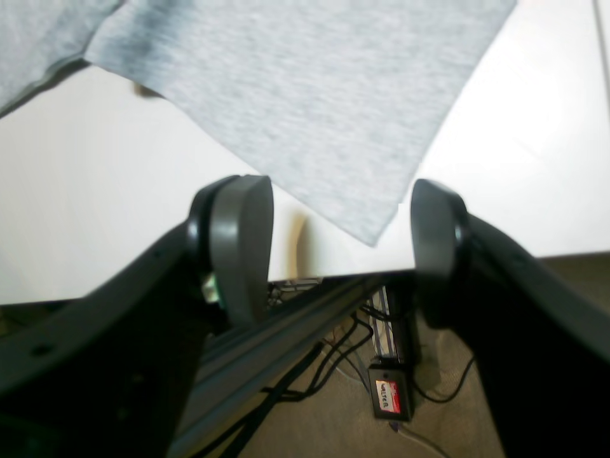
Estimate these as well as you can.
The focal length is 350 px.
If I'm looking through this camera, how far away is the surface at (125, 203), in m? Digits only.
0.214

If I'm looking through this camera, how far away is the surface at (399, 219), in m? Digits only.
0.141

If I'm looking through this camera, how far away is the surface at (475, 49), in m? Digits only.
0.121

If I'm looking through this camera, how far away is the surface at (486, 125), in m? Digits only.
0.122

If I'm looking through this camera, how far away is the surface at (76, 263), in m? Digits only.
0.238

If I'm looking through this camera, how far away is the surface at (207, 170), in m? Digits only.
0.187

